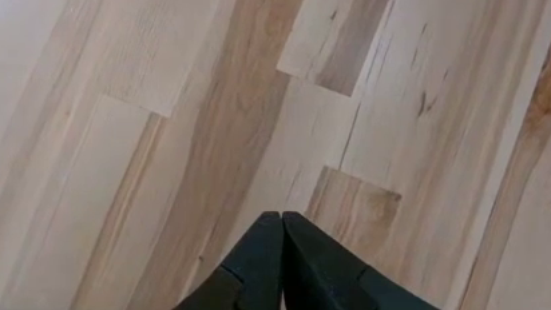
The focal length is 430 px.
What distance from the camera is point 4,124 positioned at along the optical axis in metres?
0.24

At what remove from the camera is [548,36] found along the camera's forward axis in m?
0.24

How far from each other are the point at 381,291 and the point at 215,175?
6.92 inches

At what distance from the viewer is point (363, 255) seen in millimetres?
230

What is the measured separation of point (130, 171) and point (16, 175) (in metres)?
0.07

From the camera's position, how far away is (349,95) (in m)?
0.24

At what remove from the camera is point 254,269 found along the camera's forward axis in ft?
0.24

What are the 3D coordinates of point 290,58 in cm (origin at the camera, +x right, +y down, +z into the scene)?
(0.8, -5.4, 24.3)

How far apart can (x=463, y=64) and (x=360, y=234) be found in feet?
0.35

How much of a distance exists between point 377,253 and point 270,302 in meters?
0.18

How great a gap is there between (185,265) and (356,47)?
15.2cm

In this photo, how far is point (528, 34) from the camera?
0.24 metres

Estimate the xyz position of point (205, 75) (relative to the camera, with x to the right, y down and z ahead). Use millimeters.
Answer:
(-40, -45, 243)

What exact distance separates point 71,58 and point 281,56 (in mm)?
123

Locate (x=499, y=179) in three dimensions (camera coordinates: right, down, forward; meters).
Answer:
(0.116, 0.013, 0.233)

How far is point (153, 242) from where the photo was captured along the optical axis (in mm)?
231

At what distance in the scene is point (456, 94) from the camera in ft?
0.78

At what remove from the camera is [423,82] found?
0.24m
